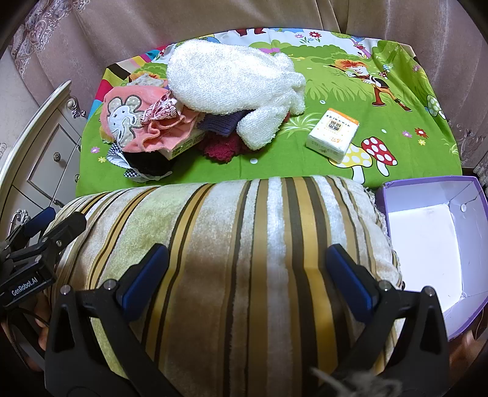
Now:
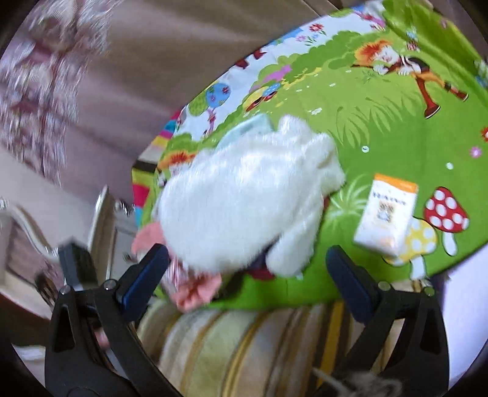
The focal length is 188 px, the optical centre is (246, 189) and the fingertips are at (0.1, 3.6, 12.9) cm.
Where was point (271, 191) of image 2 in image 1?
[262, 77]
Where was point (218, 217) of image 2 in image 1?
[220, 72]
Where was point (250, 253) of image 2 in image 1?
[233, 106]
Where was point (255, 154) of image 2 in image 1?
[256, 57]
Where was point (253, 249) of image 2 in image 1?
[237, 103]
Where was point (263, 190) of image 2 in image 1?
[257, 73]
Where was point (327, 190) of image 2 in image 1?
[291, 108]
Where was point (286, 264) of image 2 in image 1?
[256, 130]
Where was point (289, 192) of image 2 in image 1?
[273, 84]
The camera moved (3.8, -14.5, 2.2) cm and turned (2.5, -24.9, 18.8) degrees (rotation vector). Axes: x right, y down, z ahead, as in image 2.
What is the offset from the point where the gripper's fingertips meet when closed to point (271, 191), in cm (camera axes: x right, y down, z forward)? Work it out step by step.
Same point in image 1: (262, 77)
Lens distortion: too large to triangulate
Depth ≈ 17.0 cm
Right of the camera = (x - centre x) * depth / focal length = (271 - 246) * 17.0 / 188 = 2.3 cm
Down from the camera = (y - centre y) * depth / focal length = (191 - 189) * 17.0 / 188 = 0.2 cm
From the fingertips = (right, down, depth) - fingertips = (2.3, 0.2, 17.0) - (0.1, 3.6, 12.9) = (2.2, -3.4, 4.1) cm
Is that point where the fingertips would close? no
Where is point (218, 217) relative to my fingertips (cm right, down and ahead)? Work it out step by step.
Same point in image 1: (220, 72)
Lens distortion: too large to triangulate
Depth ≈ 16.8 cm
Right of the camera = (x - centre x) * depth / focal length = (218 - 246) * 16.8 / 188 = -2.5 cm
Down from the camera = (y - centre y) * depth / focal length = (217 - 189) * 16.8 / 188 = 2.5 cm
From the fingertips = (right, down, depth) - fingertips = (-2.5, 2.5, 16.8) - (0.1, 3.6, 12.9) = (-2.6, -1.1, 3.9) cm
Is that point where the fingertips would close? no
